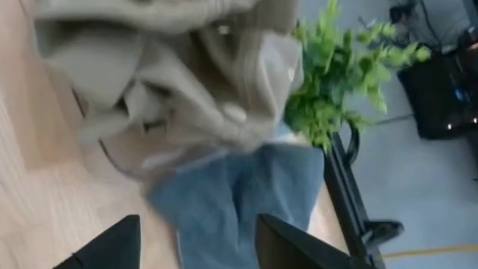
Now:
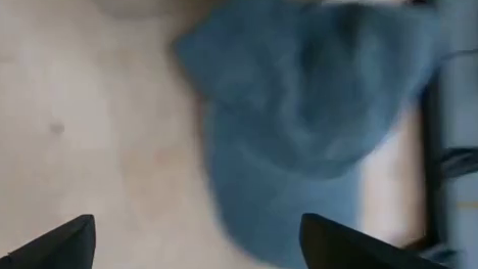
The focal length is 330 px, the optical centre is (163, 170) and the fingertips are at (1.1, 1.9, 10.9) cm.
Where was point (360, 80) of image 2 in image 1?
[277, 201]
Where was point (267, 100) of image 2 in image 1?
[215, 227]
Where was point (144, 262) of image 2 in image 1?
out of view
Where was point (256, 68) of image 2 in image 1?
[204, 206]
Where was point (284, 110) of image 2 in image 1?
[228, 231]
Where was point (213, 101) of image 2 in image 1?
[180, 230]
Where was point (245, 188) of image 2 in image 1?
out of view
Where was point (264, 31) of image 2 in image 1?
[205, 182]
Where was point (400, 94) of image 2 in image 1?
[308, 206]
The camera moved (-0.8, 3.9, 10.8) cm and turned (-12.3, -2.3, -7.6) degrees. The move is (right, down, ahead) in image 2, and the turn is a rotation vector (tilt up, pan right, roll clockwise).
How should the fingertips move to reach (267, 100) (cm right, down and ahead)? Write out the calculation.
Match in image 1: (215, 227)
Lens distortion: small
With the camera's turn undone = (215, 227) rotated by (12.3, 2.3, 7.6) degrees = (224, 163)
Disparity in y = 163 - 100 = 63 px
Pixels from centre = 163 - 170 = -7 px
Depth = (focal length * move down - pixels from centre * move ahead) / disparity = (330 * 3.9 - (-7) * 10.8) / 63 = (1287 - (-75.6)) / 63 = 1362.6 / 63 = 21.6 cm
Right of the camera = (x - centre x) * depth / focal length = (267 - 163) * 21.6 / 330 = 6.8 cm
Down from the camera = (y - centre y) * depth / focal length = (100 - 170) * 21.6 / 330 = -4.6 cm
From the fingertips = (right, down, depth) - fingertips = (6.8, -4.6, 21.6) - (1.1, 1.9, 10.9) = (5.7, -6.5, 10.7) cm
Between the fingers? no
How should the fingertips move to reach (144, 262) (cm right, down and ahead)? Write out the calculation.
Match in image 1: out of view, so can't triangulate
Depth ≈ 24.1 cm
Right of the camera = (x - centre x) * depth / focal length = (144 - 163) * 24.1 / 330 = -1.4 cm
Down from the camera = (y - centre y) * depth / focal length = (262 - 170) * 24.1 / 330 = 6.7 cm
From the fingertips = (right, down, depth) - fingertips = (-1.4, 6.7, 24.1) - (1.1, 1.9, 10.9) = (-2.5, 4.8, 13.2) cm
Between the fingers? no
